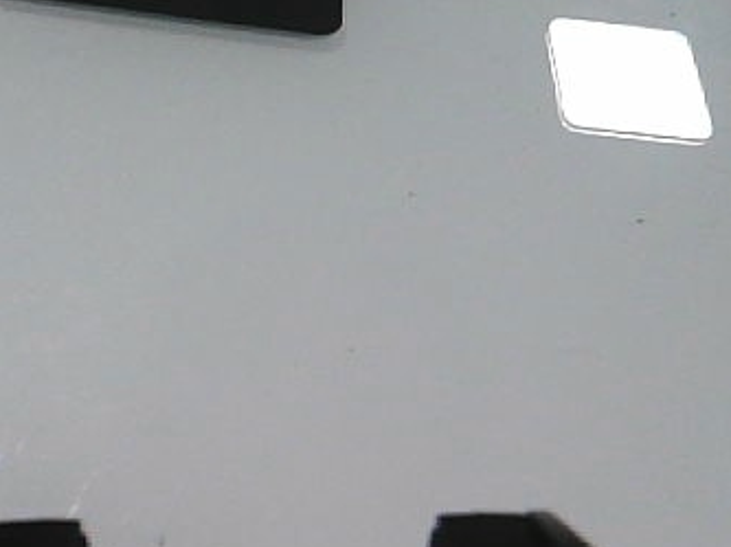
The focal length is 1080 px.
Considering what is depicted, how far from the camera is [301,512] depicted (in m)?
0.36

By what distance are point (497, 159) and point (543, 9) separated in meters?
0.11

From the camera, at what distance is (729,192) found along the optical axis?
499mm

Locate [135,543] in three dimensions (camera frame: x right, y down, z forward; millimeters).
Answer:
(-75, 88, 344)

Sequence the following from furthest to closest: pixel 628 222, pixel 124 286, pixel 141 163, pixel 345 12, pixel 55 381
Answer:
pixel 345 12 → pixel 628 222 → pixel 141 163 → pixel 124 286 → pixel 55 381

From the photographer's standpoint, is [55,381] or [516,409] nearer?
[55,381]

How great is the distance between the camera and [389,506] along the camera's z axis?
1.221 feet

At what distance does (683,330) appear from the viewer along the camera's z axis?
446 millimetres

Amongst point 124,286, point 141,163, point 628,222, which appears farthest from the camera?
point 628,222

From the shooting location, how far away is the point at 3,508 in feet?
1.12

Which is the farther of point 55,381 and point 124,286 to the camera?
point 124,286

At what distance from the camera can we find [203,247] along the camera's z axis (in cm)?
42.1

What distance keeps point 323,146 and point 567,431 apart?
157mm

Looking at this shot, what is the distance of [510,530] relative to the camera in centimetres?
11.1

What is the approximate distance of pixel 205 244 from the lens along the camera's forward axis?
0.42 meters

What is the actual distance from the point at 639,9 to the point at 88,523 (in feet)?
1.24

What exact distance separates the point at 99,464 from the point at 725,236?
282 millimetres

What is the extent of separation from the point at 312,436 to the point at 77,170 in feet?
0.49

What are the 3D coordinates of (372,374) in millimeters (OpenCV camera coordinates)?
(2, 37, 402)

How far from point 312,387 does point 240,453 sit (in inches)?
1.53

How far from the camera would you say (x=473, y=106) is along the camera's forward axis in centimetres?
49.9

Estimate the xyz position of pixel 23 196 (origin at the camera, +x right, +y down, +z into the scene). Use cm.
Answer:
(-13.5, -3.1, 41.7)

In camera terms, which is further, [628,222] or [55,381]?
[628,222]
